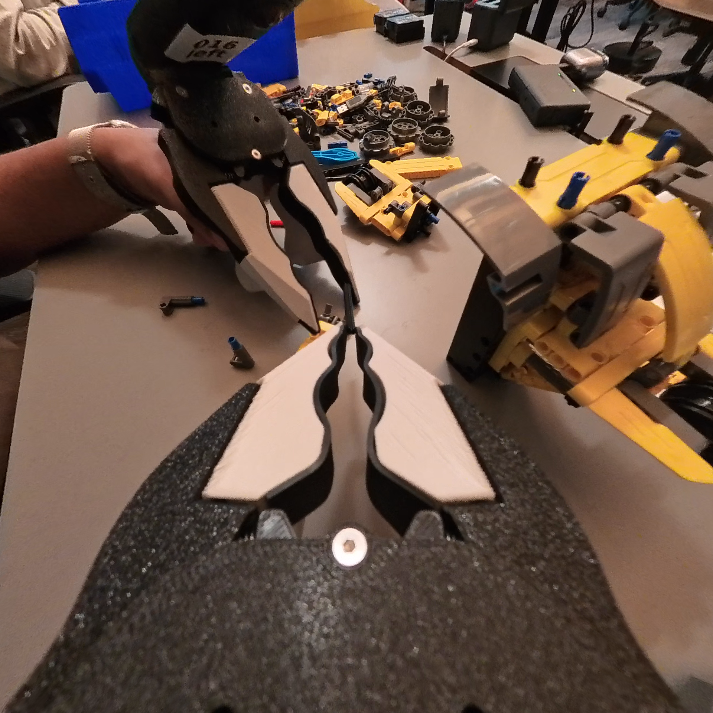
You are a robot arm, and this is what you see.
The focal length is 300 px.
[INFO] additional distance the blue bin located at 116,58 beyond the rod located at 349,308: 22.0 cm
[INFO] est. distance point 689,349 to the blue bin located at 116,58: 63.2 cm
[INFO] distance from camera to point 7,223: 25.1 cm
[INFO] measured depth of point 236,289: 25.1 cm
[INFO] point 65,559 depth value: 15.7 cm
